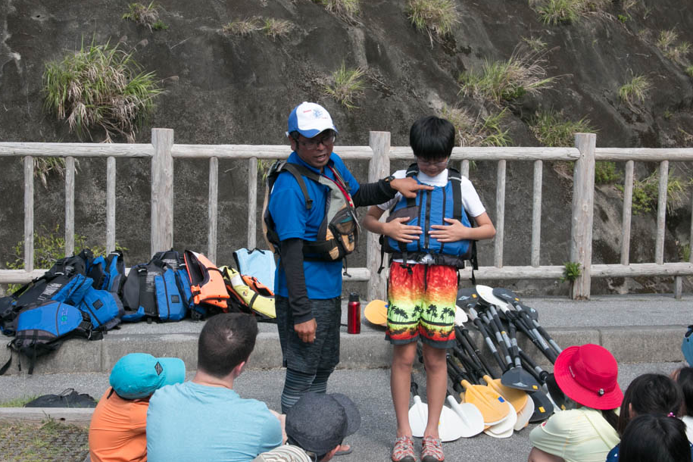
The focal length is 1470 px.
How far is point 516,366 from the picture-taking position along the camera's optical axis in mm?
10243

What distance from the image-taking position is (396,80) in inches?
915

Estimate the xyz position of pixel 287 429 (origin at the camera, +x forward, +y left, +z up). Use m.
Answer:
(5.29, 0.21, -0.71)

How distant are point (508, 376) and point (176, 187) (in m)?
10.6

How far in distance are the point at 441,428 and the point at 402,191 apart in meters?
1.80

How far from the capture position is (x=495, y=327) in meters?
11.3

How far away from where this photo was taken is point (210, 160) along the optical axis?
1385cm

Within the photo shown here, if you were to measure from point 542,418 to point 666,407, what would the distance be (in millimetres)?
4331

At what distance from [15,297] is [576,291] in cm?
626

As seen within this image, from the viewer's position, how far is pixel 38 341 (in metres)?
10.9

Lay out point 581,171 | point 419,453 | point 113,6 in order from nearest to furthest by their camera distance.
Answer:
1. point 419,453
2. point 581,171
3. point 113,6

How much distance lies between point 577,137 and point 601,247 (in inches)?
251

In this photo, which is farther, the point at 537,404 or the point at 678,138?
the point at 678,138

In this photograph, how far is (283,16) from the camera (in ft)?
78.0

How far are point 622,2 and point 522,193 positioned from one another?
1027 centimetres

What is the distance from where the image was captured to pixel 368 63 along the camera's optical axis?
2344 cm

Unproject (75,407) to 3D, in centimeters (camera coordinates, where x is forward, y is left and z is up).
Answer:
(888, 164, -106)

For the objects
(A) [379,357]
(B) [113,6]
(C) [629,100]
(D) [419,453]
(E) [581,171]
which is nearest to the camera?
(D) [419,453]

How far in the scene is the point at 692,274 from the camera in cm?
1603

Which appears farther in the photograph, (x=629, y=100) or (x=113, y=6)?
(x=629, y=100)

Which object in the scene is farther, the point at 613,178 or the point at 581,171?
the point at 613,178

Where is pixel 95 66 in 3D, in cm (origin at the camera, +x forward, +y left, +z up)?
(1967, 337, 221)

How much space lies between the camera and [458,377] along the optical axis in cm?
1021
